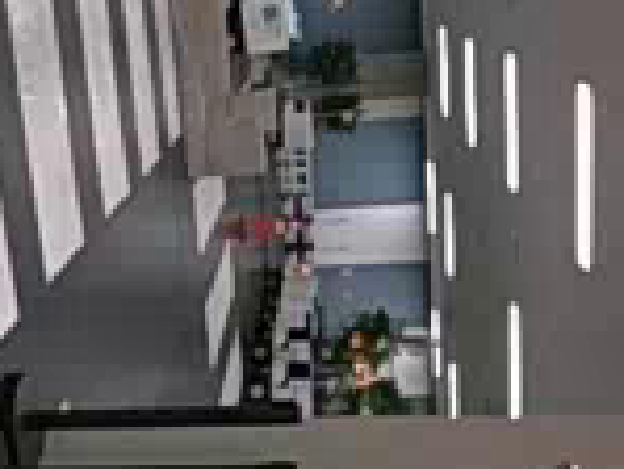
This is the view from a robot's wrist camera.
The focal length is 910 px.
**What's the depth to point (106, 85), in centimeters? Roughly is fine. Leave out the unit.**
420

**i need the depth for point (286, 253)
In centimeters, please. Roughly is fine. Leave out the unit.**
1263

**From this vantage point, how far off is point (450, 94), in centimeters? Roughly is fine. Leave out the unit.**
1142

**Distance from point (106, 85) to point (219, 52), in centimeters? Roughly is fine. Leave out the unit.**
315

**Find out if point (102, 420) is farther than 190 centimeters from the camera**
yes

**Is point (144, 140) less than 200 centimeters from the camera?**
no

